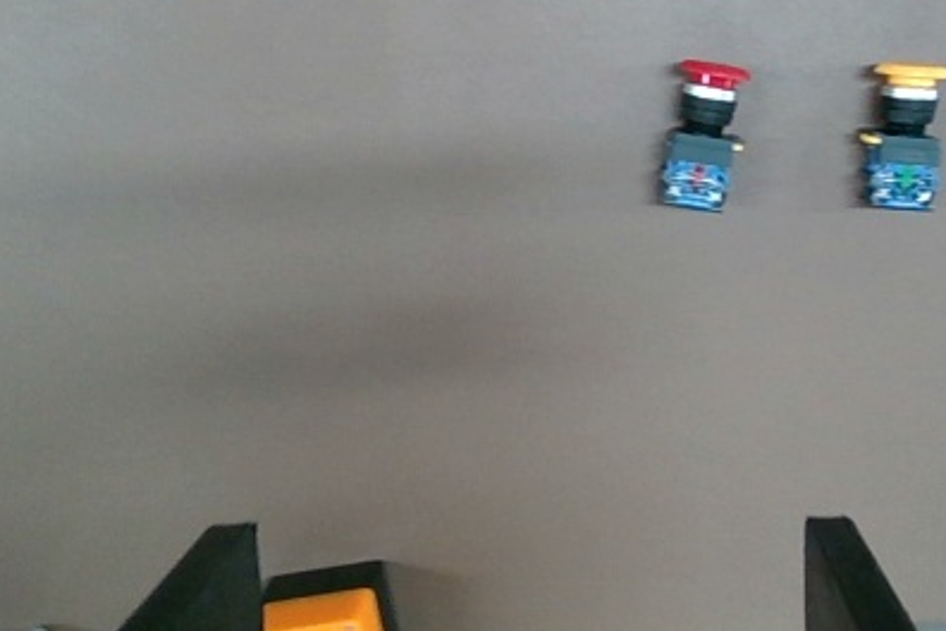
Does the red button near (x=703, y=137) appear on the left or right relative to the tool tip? Right
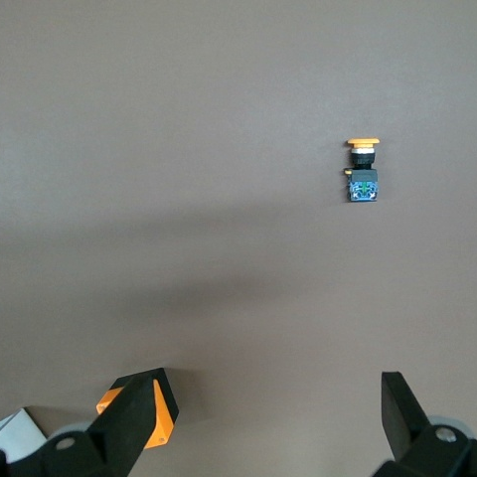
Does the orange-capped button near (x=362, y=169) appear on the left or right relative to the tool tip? Right
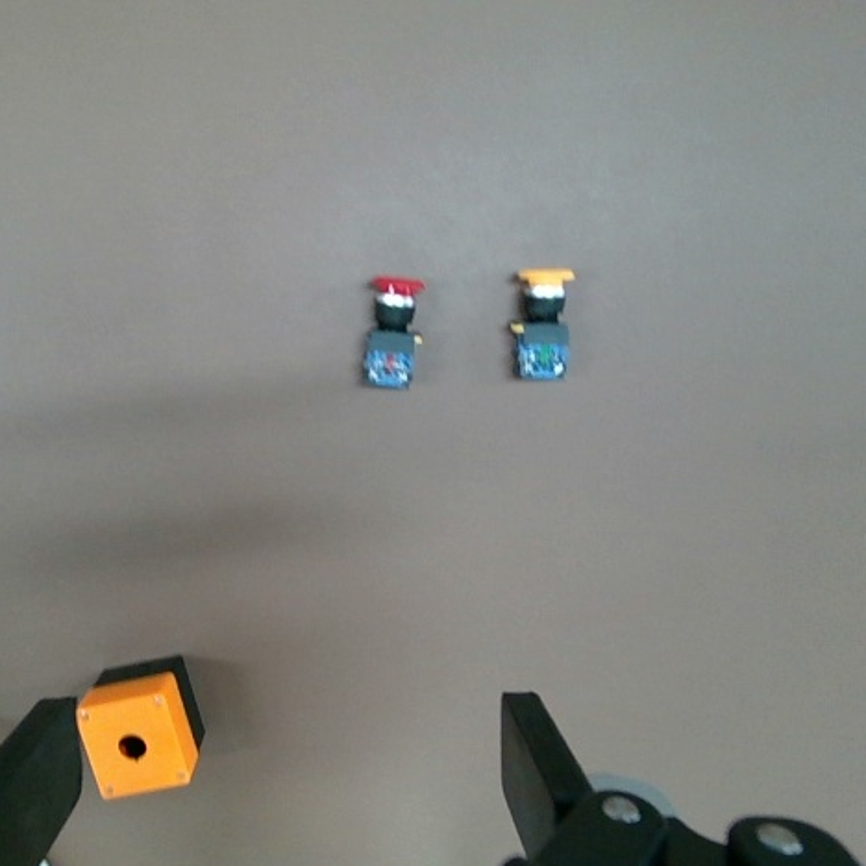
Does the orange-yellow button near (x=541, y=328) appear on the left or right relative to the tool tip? Right
